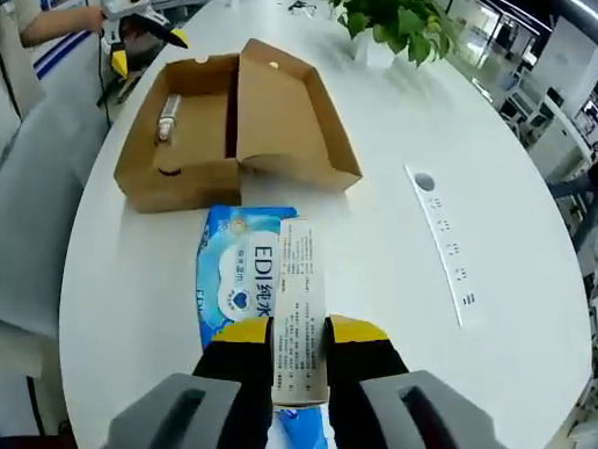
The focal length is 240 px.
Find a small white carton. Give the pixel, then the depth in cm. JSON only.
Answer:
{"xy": [299, 320], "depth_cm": 11.6}

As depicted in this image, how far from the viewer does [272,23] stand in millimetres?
715

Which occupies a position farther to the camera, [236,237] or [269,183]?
[269,183]

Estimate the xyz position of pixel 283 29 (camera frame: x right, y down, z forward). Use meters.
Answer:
(-0.059, -0.707, 0.680)

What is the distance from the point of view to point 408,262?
306 mm

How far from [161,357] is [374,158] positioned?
42.8 centimetres

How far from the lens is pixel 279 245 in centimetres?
14.9

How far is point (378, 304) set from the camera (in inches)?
10.87

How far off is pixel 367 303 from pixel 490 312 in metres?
0.222

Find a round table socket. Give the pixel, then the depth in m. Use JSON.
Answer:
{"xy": [425, 182], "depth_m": 0.380}

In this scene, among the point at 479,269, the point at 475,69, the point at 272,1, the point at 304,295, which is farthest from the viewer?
the point at 475,69

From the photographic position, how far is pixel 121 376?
191 mm

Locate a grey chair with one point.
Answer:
(27, 226)

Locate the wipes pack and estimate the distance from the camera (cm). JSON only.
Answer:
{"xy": [239, 279], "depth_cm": 23.9}

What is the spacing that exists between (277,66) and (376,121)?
22.9 cm

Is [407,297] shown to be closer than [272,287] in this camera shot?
No

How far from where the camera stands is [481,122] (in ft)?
1.780

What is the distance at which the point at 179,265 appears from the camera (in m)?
0.271

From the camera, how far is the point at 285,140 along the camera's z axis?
316mm

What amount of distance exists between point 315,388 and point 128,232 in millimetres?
313

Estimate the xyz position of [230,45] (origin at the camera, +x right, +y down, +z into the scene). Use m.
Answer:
(-0.212, -0.538, 0.573)

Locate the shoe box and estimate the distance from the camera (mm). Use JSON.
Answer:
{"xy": [230, 128], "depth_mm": 385}
